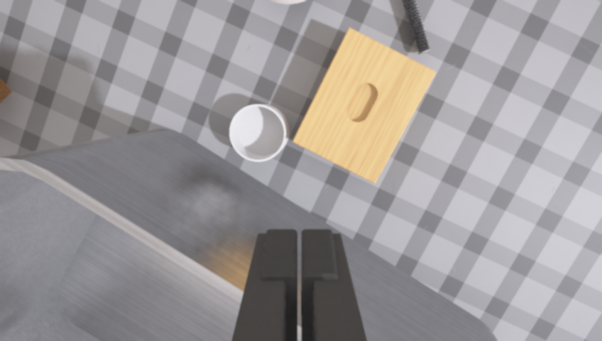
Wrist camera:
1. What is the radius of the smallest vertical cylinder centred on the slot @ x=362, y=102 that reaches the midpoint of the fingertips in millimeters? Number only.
47
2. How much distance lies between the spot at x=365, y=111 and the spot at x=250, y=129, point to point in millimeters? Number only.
70
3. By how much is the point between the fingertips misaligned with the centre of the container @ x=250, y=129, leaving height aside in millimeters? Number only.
43
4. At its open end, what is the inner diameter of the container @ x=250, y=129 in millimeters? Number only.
30
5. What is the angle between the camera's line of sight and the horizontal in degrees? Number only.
79
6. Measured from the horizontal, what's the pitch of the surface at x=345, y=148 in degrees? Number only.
0
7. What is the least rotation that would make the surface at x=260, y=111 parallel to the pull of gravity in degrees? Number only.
90
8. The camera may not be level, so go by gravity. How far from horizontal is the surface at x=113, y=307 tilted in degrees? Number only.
0
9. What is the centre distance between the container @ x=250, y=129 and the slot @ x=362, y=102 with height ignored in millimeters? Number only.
60
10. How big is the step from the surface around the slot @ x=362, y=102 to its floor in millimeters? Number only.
4
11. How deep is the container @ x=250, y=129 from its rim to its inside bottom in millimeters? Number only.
16
